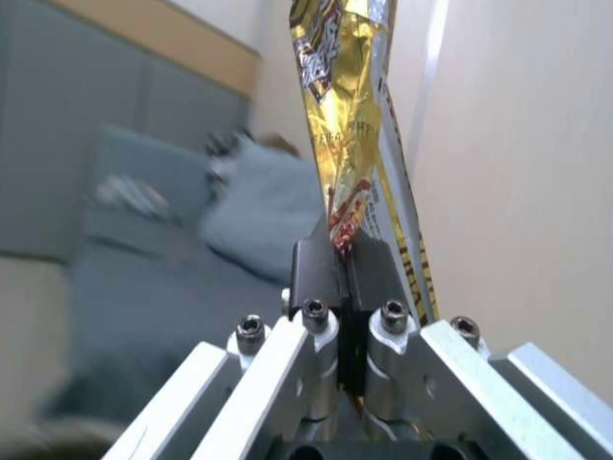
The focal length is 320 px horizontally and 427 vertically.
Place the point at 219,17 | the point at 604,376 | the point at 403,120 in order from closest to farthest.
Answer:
the point at 604,376 → the point at 403,120 → the point at 219,17

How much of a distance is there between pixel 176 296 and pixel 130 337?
0.155 meters

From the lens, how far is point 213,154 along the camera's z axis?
1.755 metres

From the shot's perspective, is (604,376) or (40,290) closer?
(604,376)

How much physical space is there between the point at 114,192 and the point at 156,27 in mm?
698

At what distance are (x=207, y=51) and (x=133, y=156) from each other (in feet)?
1.953

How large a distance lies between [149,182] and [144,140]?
16.1cm

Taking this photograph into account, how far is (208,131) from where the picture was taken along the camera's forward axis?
5.991 feet

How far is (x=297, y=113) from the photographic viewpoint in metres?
1.490

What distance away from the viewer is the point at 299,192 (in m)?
1.087

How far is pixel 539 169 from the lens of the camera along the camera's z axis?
0.684 meters

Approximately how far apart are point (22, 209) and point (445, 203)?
5.808ft

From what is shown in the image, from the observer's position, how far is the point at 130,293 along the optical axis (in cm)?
57.9

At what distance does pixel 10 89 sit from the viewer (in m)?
1.354

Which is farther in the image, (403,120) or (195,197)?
(195,197)

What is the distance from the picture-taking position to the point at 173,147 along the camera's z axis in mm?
1628

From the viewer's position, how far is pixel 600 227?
1.951ft

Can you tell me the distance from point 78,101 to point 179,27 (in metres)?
0.554

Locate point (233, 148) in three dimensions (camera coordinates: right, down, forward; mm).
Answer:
(-402, -337, 1755)

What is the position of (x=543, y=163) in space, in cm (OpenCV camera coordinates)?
(51.2, -10.8, 67.7)

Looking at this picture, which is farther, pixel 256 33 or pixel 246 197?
pixel 256 33

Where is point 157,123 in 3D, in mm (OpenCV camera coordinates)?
(-783, -423, 1681)

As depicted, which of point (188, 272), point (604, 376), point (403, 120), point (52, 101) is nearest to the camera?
point (604, 376)
